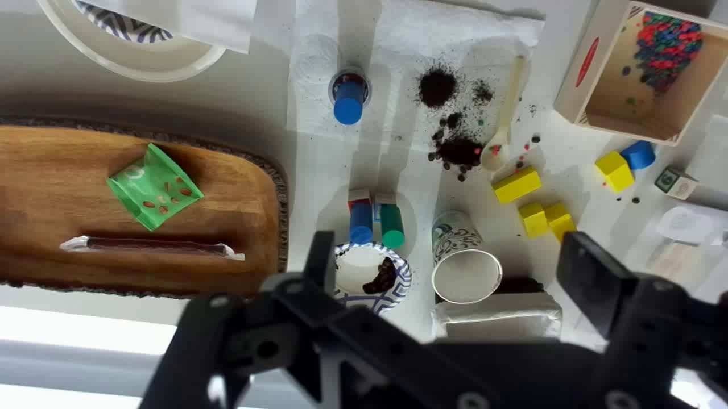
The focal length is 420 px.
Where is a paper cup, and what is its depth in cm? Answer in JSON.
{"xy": [457, 236], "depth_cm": 53.2}
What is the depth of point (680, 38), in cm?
47.1
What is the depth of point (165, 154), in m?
0.522
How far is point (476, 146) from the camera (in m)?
0.550
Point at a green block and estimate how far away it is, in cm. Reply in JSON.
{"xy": [393, 225], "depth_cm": 52.0}
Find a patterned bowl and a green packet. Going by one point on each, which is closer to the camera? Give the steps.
Patterned bowl: pixel (401, 283), depth ≈ 63.1 cm
Green packet: pixel (153, 187), depth ≈ 53.7 cm
Comparison: 53.7 < 63.1
Answer: green packet
